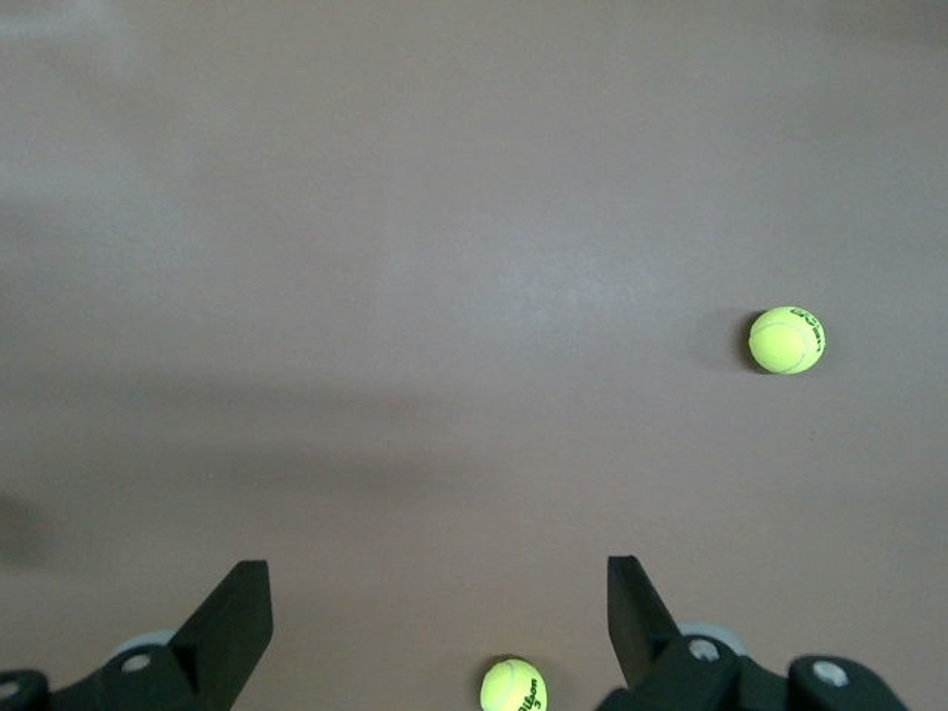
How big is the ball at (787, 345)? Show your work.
Real size ≈ 6.4 cm
Edges: (787, 307), (787, 374)
Size in the image = 374 - 307 = 67 px
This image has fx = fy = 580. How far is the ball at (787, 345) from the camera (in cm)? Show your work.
Depth = focal length × real size / size in the image = 580 × 6.4 / 67 = 55.4 cm
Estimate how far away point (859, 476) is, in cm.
59.9
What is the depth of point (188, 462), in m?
0.595
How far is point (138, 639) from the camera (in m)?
0.608
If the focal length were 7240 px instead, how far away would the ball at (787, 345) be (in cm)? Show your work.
Depth = focal length × real size / size in the image = 7240 × 6.4 / 67 = 691.6 cm
